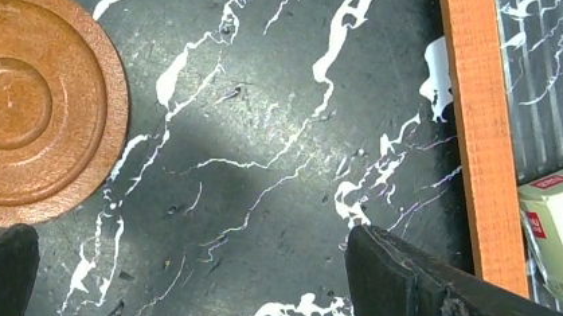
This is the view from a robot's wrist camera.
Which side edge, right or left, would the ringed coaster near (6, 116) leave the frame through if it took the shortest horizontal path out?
Left

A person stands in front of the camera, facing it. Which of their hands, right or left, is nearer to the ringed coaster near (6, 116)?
Right

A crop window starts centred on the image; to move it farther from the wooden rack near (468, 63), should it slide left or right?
Left

